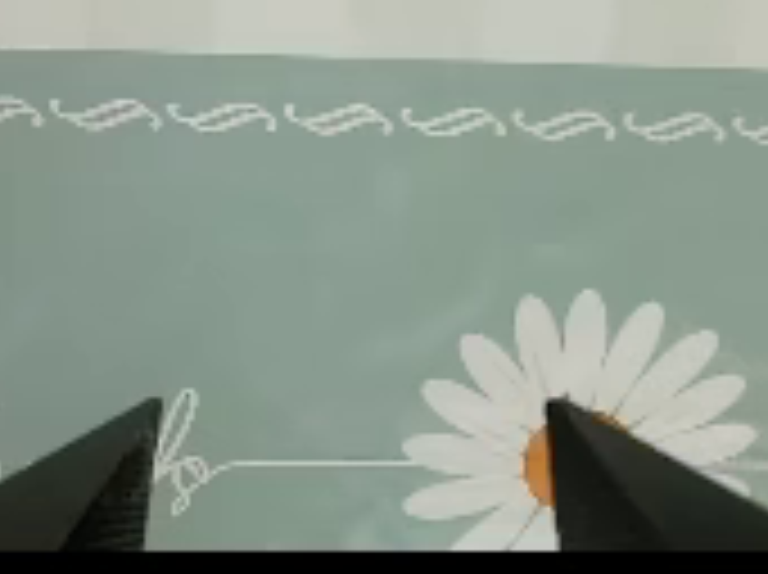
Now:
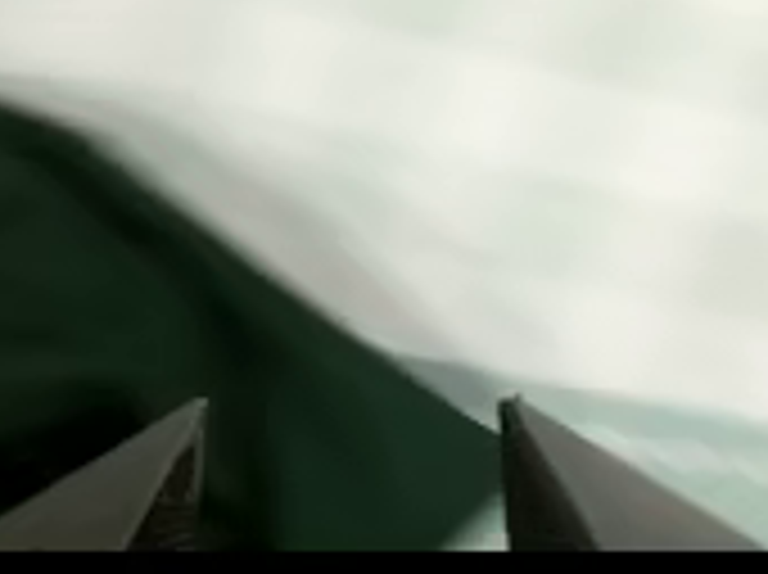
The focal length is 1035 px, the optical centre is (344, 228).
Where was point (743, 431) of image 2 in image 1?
[654, 74]
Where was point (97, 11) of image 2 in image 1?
out of view
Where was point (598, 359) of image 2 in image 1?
[467, 30]
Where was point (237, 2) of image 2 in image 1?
out of view
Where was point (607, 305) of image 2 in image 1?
out of view
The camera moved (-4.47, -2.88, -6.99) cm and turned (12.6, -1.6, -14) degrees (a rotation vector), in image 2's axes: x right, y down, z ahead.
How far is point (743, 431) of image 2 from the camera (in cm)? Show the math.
In image 1: (654, 74)
Lens distortion: small
Without the rotation = (654, 74) rotated by (-12.6, 1.6, 14) degrees = (686, 384)
Shift in x = 686 − 743 = -57 px
Pixels from centre = 686 − 344 = 342 px
Depth = (focal length × move right − pixels from centre × move ahead) / shift = (1035 × (-4.47) − 342 × (-6.99)) / (-57) = (-4626.45 − (-2390.58)) / (-57) = -2235.87 / (-57) = 39.2 cm
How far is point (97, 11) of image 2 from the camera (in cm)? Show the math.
In image 1: out of view, so can't triangulate
Depth by eye ≈ 38.5 cm
